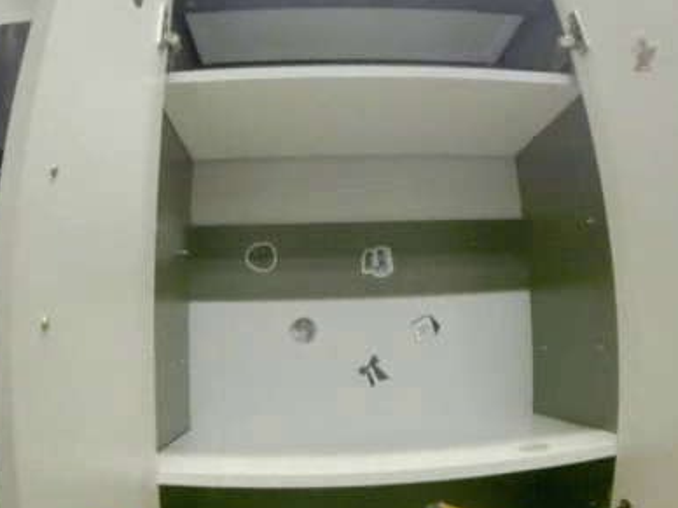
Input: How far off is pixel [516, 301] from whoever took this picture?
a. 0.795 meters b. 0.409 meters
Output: a.
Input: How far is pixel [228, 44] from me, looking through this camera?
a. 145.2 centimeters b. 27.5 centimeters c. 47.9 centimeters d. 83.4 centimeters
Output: d.
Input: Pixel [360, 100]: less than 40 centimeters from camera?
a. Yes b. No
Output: b.
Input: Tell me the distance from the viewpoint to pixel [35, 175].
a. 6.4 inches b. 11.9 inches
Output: b.
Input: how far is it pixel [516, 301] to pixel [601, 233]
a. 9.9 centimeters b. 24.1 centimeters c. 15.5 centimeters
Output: b.
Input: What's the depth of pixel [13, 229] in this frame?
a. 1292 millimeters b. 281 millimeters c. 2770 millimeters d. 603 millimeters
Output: b.
